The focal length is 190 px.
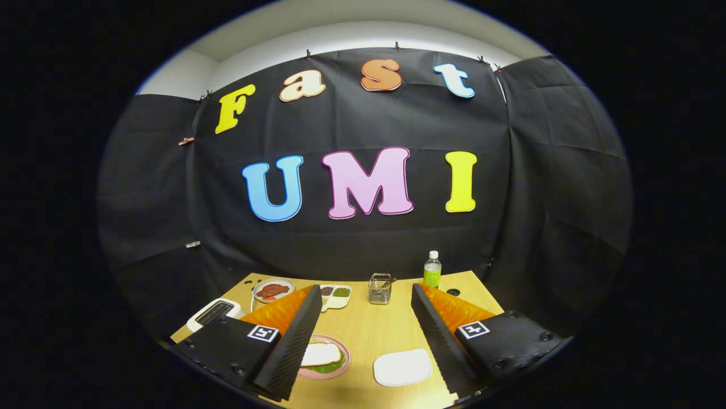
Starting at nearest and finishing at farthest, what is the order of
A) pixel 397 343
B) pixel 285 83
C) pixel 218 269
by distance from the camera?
pixel 397 343 → pixel 285 83 → pixel 218 269

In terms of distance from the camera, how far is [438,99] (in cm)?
69.8

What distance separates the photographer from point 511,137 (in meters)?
0.711

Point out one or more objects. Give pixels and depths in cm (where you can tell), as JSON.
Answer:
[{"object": "white rounded-rectangle tray", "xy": [402, 366]}, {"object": "round pink plate", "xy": [340, 364]}, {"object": "white divided dish", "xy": [336, 296], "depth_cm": 67.1}, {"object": "small metal wire holder", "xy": [380, 288]}, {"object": "white slot toaster", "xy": [214, 312]}]

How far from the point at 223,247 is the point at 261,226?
1.266 feet

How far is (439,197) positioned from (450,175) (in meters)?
0.129

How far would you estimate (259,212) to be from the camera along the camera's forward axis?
2.635 feet

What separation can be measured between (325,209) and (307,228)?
134mm

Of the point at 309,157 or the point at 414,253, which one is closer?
the point at 309,157

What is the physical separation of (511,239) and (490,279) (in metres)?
0.328

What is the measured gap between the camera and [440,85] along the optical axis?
2.227 ft

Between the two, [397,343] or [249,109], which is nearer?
[397,343]

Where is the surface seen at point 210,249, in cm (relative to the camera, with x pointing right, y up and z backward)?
(-98.2, -26.9, -82.5)

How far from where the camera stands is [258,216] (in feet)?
2.656

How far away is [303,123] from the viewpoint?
0.726 metres

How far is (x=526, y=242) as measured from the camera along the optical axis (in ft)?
2.284

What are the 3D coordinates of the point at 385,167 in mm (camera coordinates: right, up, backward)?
(75, 212, -756)

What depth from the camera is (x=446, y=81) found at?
0.671m
